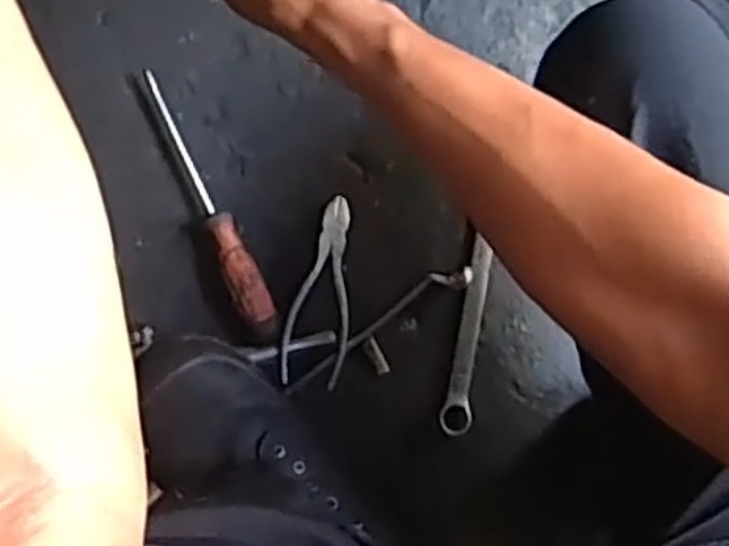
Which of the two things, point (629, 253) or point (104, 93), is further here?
point (104, 93)

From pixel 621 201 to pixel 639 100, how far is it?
140 mm

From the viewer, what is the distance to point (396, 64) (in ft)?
1.42

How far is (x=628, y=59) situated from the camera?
49.5cm

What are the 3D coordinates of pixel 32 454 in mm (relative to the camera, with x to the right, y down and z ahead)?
(-93, 51, 252)

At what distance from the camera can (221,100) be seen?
720mm

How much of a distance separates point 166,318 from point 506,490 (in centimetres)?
32.2

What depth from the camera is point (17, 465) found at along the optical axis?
0.25 meters

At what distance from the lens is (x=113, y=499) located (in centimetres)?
26.1

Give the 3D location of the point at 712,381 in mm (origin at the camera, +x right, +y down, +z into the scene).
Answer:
(133, 42, 336)

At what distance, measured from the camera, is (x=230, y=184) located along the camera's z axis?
0.72 m

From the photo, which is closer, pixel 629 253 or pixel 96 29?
pixel 629 253

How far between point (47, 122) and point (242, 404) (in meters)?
0.41

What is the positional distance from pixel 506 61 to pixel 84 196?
1.678 feet

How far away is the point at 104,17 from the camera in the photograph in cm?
70.8

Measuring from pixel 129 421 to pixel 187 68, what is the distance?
18.99 inches

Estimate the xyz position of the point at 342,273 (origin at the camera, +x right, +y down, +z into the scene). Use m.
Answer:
(-0.018, 0.001, 0.727)

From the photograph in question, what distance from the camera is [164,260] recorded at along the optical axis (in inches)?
28.98

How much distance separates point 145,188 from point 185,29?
0.13 m

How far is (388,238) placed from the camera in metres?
0.73
